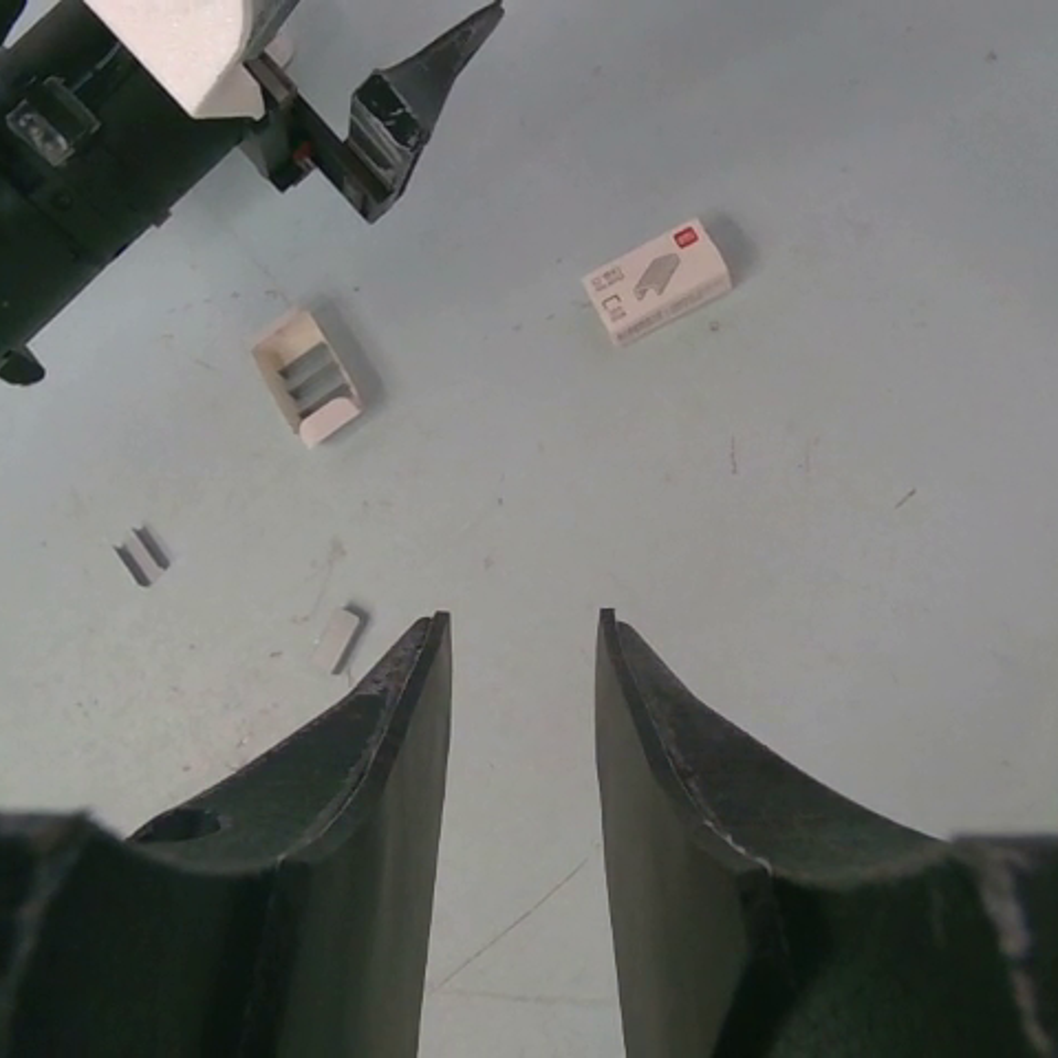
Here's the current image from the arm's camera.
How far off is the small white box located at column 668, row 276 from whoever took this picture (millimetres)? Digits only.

387

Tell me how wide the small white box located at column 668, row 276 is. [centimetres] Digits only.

3.2

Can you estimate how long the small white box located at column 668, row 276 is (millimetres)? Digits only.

54

